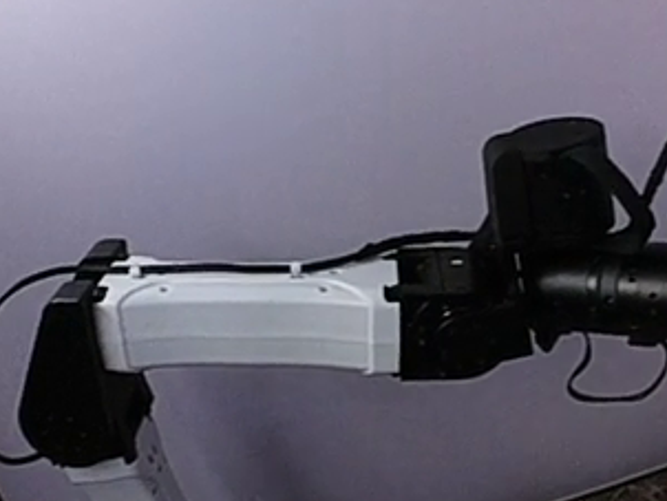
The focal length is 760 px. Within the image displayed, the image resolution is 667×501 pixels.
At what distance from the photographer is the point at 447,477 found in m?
0.82

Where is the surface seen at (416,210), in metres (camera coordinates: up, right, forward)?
(0.037, 0.076, 0.694)

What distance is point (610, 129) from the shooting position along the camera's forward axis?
68.5cm

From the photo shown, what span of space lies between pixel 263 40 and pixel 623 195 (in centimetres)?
34.5

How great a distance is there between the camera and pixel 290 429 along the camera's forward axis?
77.1 centimetres

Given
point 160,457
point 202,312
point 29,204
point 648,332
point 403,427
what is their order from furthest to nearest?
point 403,427 > point 29,204 > point 160,457 > point 202,312 > point 648,332

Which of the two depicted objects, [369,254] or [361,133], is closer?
[369,254]

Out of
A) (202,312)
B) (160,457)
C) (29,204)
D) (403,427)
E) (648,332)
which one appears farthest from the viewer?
(403,427)

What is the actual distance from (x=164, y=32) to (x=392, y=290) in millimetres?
328

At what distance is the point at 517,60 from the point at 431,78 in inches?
3.21

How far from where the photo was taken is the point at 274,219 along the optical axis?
68.3cm

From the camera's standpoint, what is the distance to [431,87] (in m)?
0.65

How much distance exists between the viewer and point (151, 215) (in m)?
0.67

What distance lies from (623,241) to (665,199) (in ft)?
1.20

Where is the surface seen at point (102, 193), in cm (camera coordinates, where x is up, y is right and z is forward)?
(5.0, -20.6, 65.4)

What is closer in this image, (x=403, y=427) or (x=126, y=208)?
(x=126, y=208)

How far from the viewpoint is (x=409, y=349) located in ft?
1.40

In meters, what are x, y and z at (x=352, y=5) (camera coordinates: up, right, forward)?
(0.207, 0.014, 0.617)

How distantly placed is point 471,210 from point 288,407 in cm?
27.0

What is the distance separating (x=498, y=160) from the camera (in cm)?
39.5

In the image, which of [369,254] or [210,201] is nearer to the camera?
[369,254]

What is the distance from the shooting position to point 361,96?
2.126ft

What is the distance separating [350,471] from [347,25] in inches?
18.35
